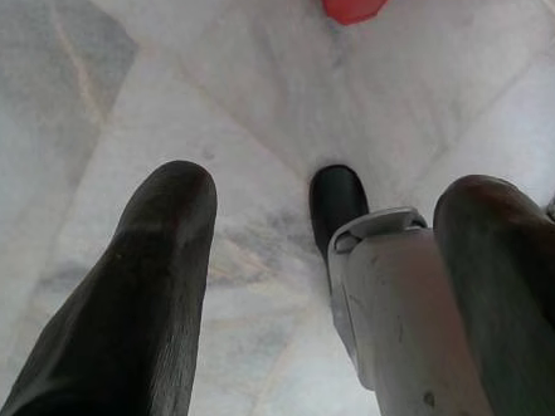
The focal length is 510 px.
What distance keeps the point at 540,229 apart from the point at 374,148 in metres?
0.554

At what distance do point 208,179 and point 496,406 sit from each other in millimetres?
65

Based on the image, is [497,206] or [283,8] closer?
[497,206]

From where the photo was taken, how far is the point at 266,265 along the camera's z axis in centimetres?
64.1

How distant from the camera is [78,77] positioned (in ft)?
2.033

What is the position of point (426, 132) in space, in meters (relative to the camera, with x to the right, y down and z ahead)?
(0.182, -0.092, 0.615)

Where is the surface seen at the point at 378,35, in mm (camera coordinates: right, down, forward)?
(122, -208, 602)

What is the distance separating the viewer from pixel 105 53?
61.5 centimetres

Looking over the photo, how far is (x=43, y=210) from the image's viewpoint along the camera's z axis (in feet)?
2.108

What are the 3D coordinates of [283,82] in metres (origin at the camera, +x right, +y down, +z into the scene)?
(0.008, -0.153, 0.612)

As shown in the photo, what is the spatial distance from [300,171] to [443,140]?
18.0cm

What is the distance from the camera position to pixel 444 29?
599 millimetres

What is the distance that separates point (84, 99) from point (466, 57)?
468 mm

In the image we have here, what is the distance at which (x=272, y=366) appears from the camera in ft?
2.163

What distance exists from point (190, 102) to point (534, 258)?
0.582 meters

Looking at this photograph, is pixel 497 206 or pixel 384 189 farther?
pixel 384 189

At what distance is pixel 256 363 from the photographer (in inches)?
25.96

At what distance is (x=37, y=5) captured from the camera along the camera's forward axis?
61.3 cm

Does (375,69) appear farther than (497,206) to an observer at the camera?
Yes

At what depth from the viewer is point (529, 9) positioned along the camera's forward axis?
1.957 feet

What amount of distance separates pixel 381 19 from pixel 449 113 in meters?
0.142
